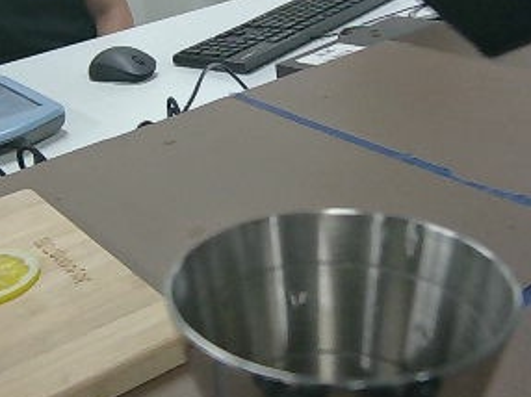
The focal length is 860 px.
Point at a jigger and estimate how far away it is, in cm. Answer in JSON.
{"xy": [346, 331], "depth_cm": 14.3}
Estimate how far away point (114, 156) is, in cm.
70.3
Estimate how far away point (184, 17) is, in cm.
155.7
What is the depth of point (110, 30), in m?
1.746
